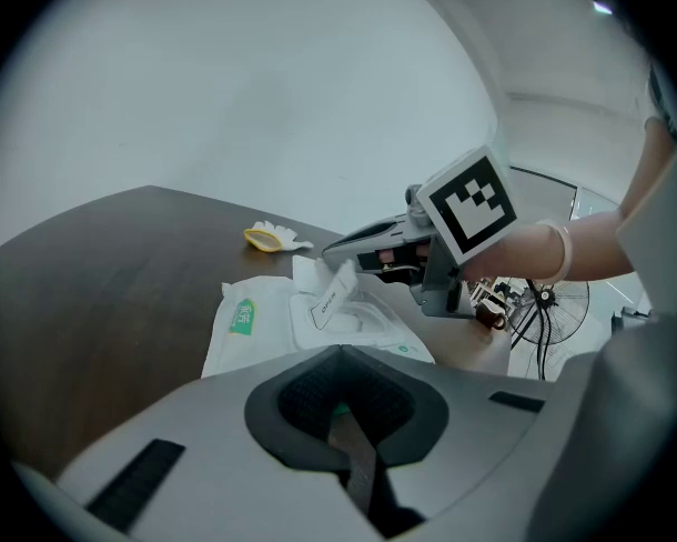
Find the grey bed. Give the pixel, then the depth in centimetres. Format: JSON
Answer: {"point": null, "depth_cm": null}
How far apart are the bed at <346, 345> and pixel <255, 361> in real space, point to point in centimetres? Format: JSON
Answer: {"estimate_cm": null}
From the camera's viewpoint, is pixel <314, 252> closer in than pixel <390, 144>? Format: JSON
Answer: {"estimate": true}
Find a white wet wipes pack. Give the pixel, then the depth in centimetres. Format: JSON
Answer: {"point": [255, 327], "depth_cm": 12.1}
